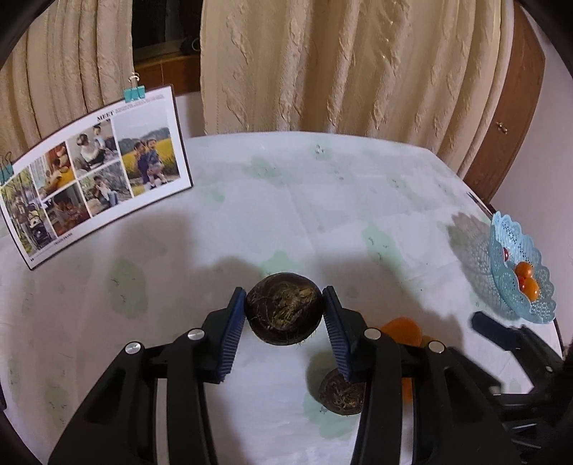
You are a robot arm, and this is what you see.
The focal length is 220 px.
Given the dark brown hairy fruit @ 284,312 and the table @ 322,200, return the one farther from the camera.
the table
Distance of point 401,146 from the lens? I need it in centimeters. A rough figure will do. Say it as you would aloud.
forty-four centimetres
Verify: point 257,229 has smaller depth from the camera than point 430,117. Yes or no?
yes
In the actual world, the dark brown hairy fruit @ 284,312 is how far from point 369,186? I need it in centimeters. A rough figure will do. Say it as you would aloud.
twenty-seven centimetres
